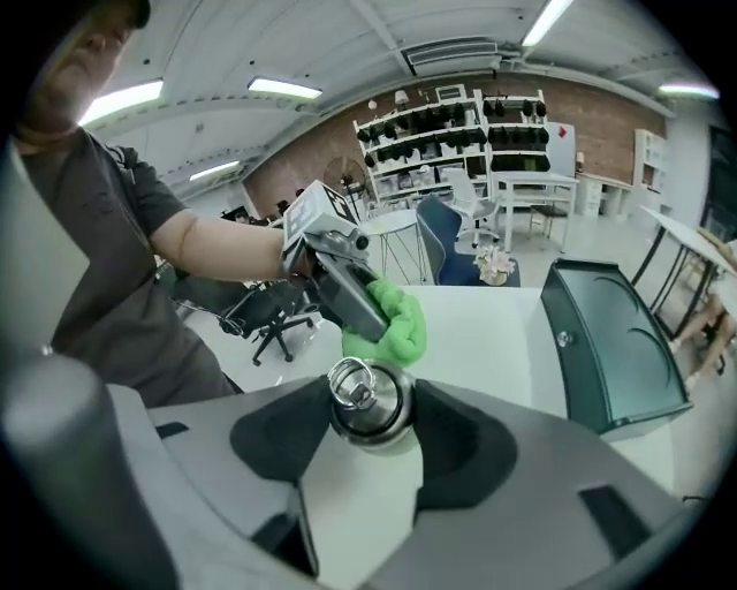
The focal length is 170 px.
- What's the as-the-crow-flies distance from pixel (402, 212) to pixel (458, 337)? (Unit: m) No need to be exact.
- About 1.2 m.
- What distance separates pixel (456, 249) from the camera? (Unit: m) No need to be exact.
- Somewhere near 1.9 m.
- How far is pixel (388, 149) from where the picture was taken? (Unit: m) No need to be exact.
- About 2.4 m.
